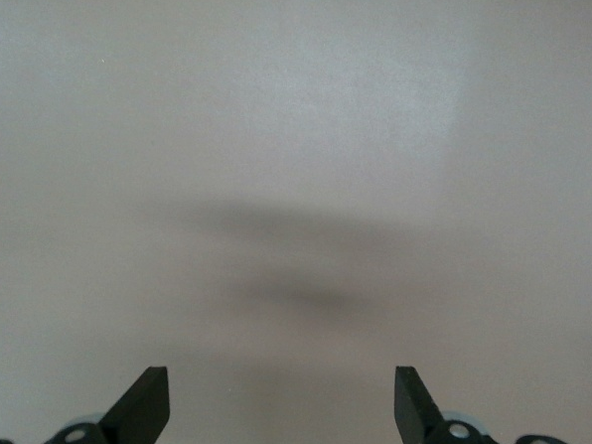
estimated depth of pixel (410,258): 43 cm
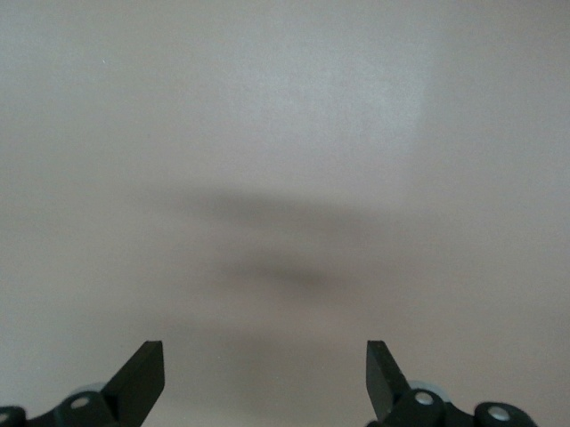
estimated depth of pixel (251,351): 48 cm
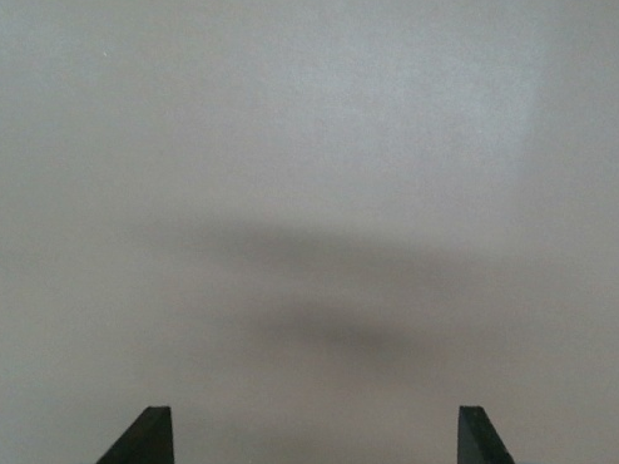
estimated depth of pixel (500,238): 42 cm
